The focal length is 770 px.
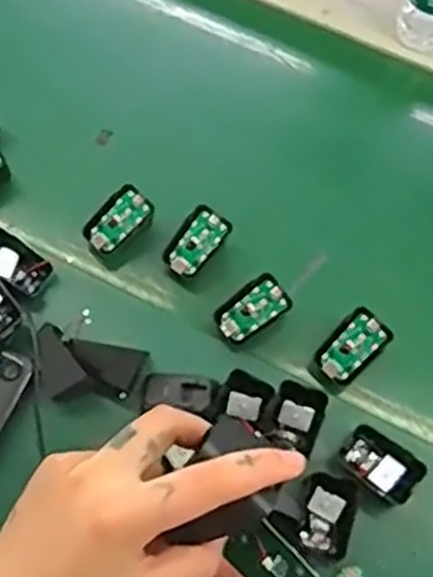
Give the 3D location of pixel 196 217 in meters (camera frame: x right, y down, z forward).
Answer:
(-0.019, -0.069, 0.749)

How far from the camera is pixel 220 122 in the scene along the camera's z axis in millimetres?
1001

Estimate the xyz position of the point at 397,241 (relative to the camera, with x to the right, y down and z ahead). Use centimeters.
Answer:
(24.3, -6.4, 103.4)

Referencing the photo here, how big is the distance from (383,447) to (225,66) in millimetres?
510

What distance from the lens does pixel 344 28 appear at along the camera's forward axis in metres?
0.90

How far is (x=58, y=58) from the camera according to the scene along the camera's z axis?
36.90 inches

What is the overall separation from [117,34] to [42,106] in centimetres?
13.1

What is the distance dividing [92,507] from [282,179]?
2.507 ft

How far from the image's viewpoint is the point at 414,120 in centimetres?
95.2

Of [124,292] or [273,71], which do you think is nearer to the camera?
[124,292]

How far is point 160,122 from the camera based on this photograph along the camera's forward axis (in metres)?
0.99

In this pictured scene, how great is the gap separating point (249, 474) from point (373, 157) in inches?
28.97

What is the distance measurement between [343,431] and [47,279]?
308mm

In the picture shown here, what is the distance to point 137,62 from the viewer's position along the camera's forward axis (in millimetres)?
940

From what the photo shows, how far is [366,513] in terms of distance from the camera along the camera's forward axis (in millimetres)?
676

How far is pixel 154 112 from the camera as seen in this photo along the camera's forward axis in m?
0.98

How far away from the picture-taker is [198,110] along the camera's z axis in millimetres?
988

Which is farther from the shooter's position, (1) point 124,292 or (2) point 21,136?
(2) point 21,136

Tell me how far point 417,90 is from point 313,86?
12.8cm

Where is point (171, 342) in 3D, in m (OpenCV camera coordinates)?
(-0.043, 0.050, 0.732)
